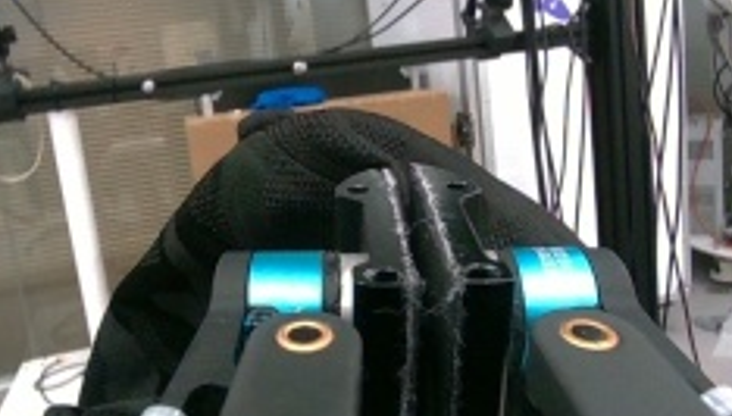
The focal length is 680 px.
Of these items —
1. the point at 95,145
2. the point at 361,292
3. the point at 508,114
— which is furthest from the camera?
the point at 95,145

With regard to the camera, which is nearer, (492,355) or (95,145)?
(492,355)

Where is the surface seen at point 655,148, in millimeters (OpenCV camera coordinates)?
(543, -112, 1305)

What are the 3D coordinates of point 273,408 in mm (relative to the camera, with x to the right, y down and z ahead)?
(-8, 18, 62)

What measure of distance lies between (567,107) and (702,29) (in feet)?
6.231

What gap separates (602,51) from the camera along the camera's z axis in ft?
4.203

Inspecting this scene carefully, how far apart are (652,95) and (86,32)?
1728 mm

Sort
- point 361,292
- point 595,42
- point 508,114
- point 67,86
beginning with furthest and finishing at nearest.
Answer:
point 508,114, point 595,42, point 67,86, point 361,292

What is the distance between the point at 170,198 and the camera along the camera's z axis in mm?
2287

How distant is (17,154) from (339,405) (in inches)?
94.38

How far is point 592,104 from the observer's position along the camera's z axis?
1333 mm

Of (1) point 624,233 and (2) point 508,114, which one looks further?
(2) point 508,114

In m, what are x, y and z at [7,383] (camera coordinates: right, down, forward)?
(-1.209, 0.592, 2.241)

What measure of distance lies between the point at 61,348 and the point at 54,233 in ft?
1.343

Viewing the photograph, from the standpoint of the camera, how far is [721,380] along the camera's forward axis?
1.988 meters

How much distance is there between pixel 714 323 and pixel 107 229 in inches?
81.12

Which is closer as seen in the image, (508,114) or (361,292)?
(361,292)

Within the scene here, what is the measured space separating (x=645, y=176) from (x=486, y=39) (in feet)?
1.342

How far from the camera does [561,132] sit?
144.3 centimetres

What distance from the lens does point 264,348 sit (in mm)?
70

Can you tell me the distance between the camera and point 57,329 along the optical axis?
2.298m

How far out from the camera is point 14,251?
7.261 feet

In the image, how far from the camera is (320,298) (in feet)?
0.289
